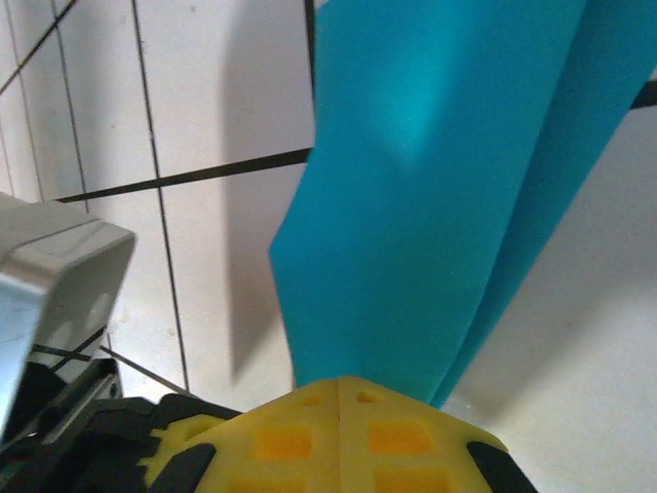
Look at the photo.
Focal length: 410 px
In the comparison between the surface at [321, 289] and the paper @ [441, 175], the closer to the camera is the paper @ [441, 175].
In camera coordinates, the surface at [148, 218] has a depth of 19cm.
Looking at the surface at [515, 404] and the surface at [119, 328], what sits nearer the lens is the surface at [515, 404].
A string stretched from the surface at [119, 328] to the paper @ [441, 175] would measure 23cm.
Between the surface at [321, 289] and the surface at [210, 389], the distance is 11cm.
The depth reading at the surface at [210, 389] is 18cm.
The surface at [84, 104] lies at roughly 22cm from the camera.
